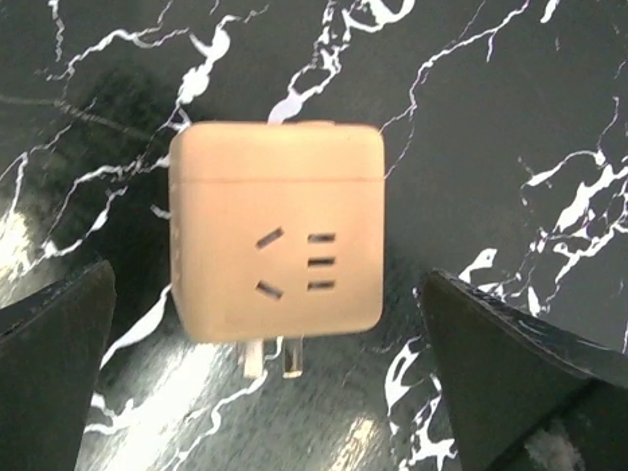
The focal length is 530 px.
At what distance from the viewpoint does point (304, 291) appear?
0.460 ft

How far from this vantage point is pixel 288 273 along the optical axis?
0.452 ft

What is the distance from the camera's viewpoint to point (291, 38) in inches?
7.41

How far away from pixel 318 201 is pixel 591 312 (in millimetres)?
173

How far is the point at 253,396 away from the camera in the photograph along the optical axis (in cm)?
20.0

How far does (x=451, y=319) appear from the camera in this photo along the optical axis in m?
0.13

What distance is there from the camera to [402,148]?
20.8 cm

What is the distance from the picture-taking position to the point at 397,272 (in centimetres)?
21.4

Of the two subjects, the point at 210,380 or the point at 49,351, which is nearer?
the point at 49,351

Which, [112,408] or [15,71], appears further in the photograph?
[112,408]

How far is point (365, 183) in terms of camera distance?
142 mm

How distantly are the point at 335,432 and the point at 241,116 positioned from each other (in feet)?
0.42

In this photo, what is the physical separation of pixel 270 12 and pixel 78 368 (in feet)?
0.44

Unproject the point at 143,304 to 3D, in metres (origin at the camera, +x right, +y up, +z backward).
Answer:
(-0.060, -0.024, -0.182)

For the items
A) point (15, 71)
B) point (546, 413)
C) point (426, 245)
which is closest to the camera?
point (546, 413)

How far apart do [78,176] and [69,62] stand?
3.8 cm

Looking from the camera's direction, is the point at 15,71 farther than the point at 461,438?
Yes

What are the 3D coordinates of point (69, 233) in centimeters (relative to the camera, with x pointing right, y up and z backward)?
(-8.3, 0.1, -17.2)

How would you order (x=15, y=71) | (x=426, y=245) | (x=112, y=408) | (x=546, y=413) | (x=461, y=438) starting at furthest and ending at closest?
(x=426, y=245)
(x=112, y=408)
(x=15, y=71)
(x=461, y=438)
(x=546, y=413)

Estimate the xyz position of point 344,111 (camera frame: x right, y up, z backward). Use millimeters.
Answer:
(12, 47, -199)

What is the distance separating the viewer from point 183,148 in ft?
0.43

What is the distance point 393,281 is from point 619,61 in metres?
0.14

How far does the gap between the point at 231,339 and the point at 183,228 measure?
32 mm
